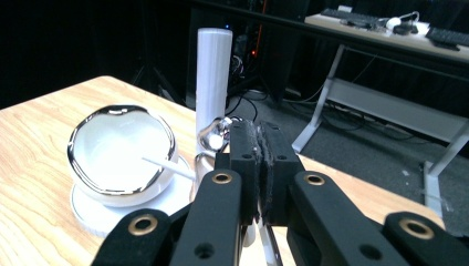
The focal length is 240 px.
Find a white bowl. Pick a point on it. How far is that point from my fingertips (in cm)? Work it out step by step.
Where the fingertips would meet: pixel (253, 146), depth: about 11.2 cm
White bowl: pixel (121, 135), depth: about 34.1 cm
Forward = object depth - fingertip depth = 34.1 - 11.2 = 22.9 cm
Right of the fingertips: about -16.9 cm
Down from the fingertips: about -0.2 cm
Total distance = sqrt(forward^2 + right^2 + down^2) = sqrt(22.9^2 + (-16.9)^2 + (-0.2)^2) = 28.5 cm
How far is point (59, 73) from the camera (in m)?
0.989
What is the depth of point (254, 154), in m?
0.086
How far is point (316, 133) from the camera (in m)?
1.661
